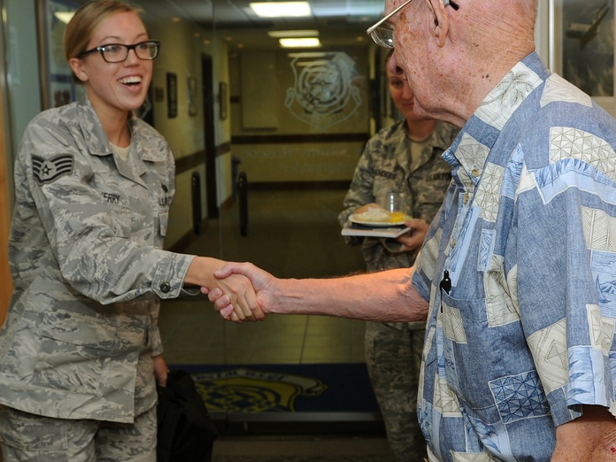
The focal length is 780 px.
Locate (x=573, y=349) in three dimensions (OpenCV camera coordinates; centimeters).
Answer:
(34, 15, 100)

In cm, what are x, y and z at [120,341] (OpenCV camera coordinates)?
(-53, 31, 223)

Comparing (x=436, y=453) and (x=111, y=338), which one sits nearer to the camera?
(x=436, y=453)

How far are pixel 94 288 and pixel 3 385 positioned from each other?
0.42m

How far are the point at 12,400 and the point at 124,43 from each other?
3.45ft

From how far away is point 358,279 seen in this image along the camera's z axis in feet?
6.25

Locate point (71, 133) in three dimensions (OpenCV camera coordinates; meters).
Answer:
(-0.65, -0.27, 2.15)

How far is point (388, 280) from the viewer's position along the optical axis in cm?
183

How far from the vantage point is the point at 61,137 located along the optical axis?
2.11 meters

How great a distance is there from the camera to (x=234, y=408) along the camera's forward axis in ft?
14.1

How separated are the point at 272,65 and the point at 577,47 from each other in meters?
2.04

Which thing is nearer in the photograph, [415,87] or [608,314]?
[608,314]

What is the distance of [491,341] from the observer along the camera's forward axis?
1159 mm

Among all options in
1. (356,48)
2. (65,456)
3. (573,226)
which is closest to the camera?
(573,226)

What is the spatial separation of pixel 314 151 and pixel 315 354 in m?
1.16

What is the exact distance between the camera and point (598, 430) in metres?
1.06

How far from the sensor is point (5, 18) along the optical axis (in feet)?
13.2

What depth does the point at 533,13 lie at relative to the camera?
4.12 ft

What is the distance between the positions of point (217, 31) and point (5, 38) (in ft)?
3.56

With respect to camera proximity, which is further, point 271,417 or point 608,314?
point 271,417

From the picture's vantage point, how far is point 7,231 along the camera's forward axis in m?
4.01

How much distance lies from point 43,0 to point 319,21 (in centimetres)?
144

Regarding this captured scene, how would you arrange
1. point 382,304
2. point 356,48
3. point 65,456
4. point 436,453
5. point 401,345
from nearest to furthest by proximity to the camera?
1. point 436,453
2. point 382,304
3. point 65,456
4. point 401,345
5. point 356,48
